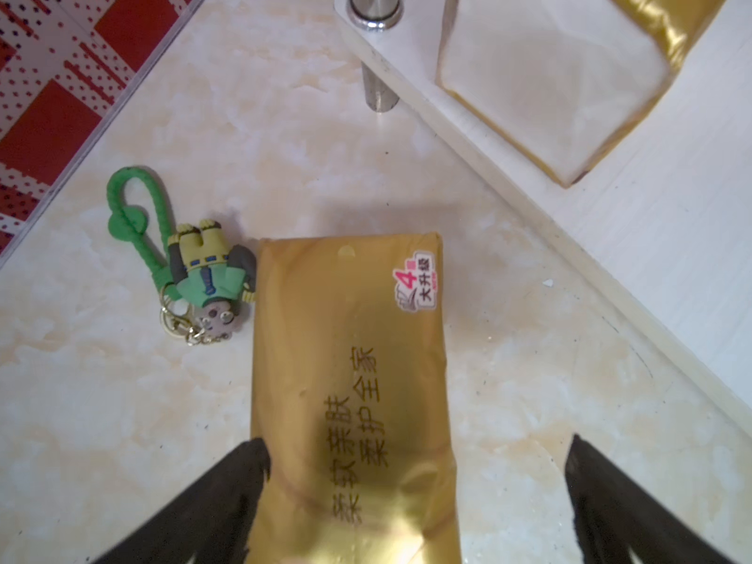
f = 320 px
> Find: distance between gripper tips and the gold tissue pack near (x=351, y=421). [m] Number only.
0.034
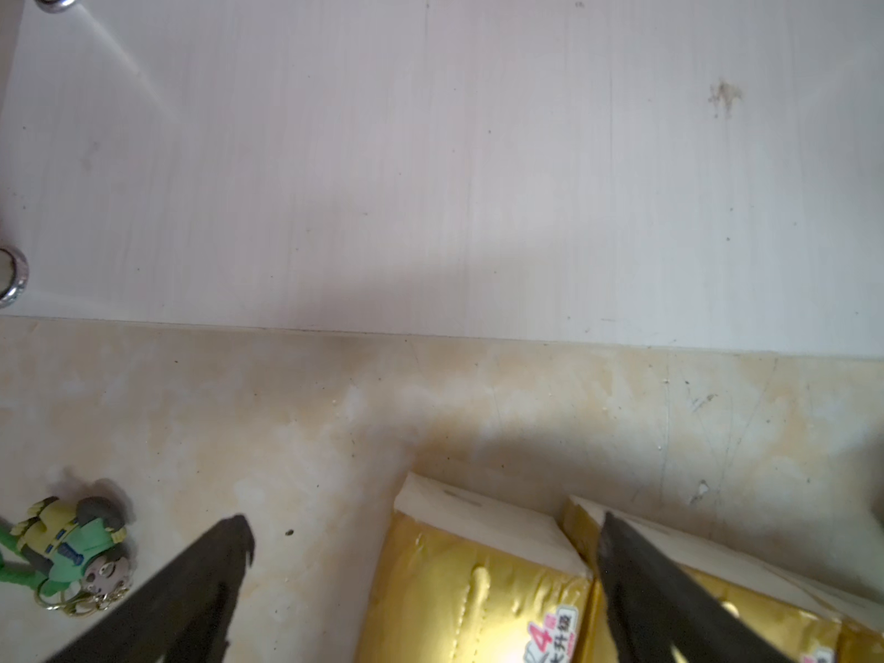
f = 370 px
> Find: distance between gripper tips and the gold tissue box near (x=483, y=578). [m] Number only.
0.069
